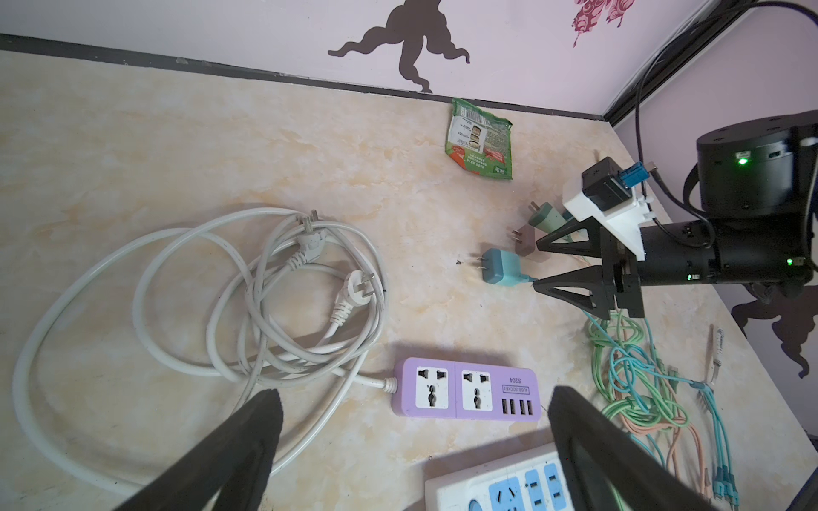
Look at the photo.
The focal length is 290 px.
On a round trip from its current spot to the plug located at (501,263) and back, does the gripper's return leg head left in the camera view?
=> Yes
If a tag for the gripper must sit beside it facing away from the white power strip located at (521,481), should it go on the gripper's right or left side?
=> Left
